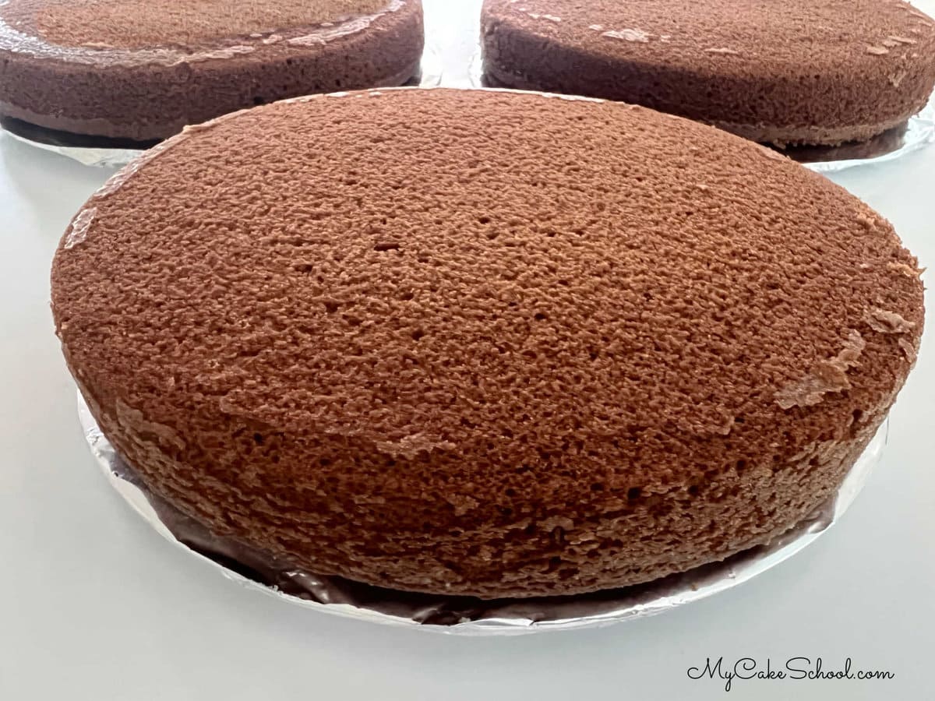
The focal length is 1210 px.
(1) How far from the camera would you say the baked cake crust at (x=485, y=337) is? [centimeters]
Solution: Around 27.6 centimeters.
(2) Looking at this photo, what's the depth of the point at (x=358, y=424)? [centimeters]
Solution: Maybe 26.5 centimeters.
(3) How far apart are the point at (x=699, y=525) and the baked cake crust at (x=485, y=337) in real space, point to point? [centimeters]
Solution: That's roughly 6.4 centimeters.
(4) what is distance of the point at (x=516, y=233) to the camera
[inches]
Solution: The camera is 11.7 inches from the point at (x=516, y=233).
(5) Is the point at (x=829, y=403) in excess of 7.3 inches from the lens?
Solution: Yes.
